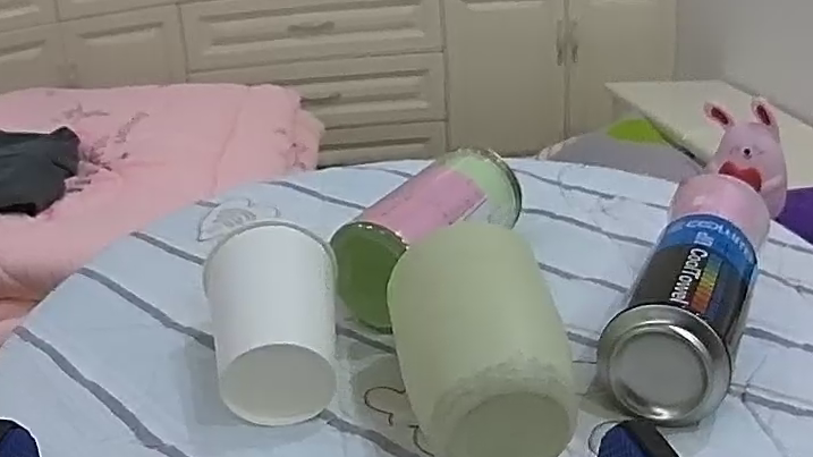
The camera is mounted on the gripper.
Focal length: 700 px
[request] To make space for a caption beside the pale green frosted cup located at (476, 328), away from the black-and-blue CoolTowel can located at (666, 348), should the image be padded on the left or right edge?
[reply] Left.
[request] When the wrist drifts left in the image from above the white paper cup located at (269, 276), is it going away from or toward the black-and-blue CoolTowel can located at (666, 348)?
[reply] Away from.
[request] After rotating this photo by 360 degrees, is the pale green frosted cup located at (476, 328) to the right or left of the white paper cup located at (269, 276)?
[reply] Right.
